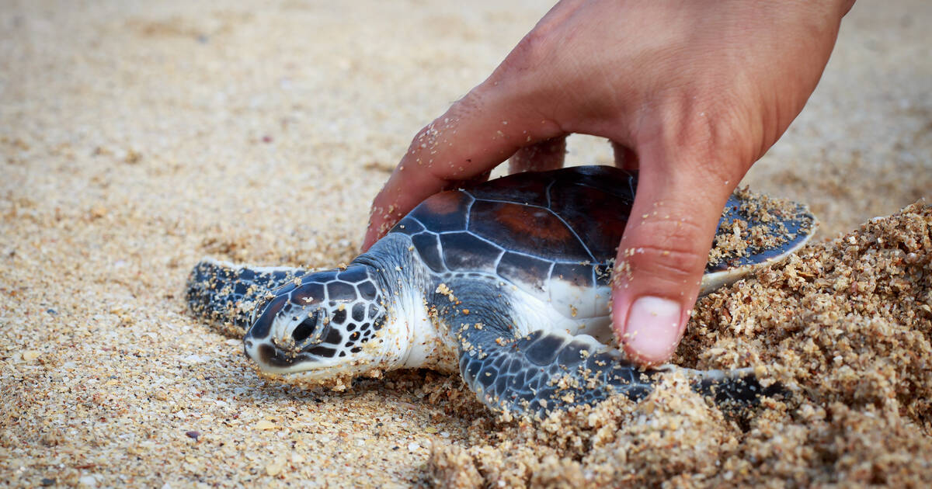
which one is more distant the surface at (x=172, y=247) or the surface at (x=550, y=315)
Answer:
The surface at (x=172, y=247)
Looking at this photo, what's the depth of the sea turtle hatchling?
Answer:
23.4 cm
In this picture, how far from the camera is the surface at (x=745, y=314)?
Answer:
22.0 cm
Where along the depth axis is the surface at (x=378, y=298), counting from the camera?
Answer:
23.4 cm
